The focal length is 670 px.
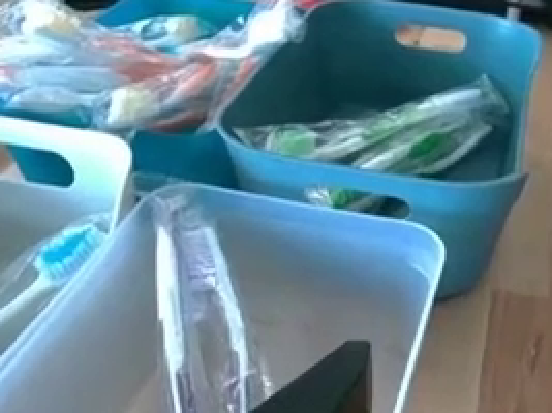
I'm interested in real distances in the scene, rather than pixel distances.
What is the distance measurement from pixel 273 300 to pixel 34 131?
12.3 cm

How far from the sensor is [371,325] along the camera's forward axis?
302 millimetres

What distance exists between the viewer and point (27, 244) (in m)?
0.344

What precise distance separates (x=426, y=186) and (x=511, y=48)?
0.193m

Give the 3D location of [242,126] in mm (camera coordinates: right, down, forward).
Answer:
(-14, -38, 341)

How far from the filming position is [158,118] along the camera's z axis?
36.4 cm

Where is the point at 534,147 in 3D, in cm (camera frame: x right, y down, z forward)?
(17.5, -4.1, 43.8)

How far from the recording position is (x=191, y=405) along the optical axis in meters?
0.231

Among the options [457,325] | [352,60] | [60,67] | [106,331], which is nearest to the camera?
[106,331]

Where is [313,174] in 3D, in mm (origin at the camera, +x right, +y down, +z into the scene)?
(17, -13, 286)

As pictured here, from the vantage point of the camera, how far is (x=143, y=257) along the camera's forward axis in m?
0.281

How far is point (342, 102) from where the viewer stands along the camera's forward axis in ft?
1.523

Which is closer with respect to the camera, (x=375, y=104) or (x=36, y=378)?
(x=36, y=378)

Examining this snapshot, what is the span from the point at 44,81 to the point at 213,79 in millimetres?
88

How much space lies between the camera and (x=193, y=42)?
18.39 inches

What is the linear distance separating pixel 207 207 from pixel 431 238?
0.094m

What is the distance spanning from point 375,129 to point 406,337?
0.117 metres

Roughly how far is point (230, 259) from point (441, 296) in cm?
10.2

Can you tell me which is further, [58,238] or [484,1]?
[484,1]

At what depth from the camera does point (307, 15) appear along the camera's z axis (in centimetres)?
42.4

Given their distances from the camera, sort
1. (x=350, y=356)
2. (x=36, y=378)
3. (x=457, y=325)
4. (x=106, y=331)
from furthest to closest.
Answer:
(x=457, y=325) → (x=106, y=331) → (x=36, y=378) → (x=350, y=356)

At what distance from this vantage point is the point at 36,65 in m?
0.359

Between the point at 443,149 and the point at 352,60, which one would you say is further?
the point at 352,60
